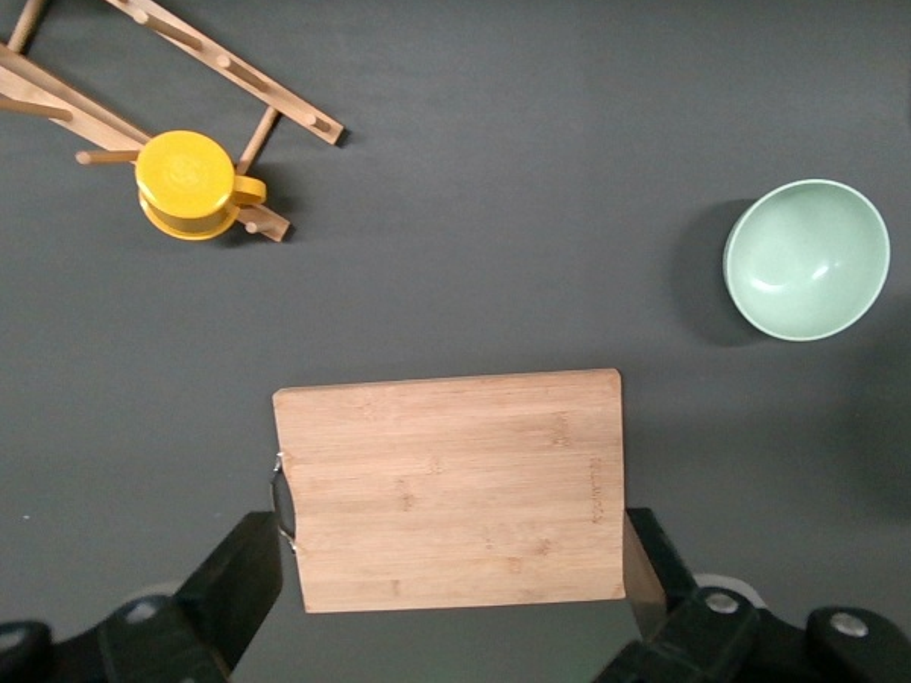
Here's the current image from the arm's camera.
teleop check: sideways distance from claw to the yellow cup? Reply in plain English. From here, 21.4cm to the left.
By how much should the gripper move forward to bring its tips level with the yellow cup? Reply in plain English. Around 28.6cm forward.
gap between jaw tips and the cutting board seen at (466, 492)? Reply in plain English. 42.3cm.
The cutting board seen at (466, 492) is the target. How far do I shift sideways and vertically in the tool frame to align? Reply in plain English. Move 1.3cm to the left and 13.7cm down.
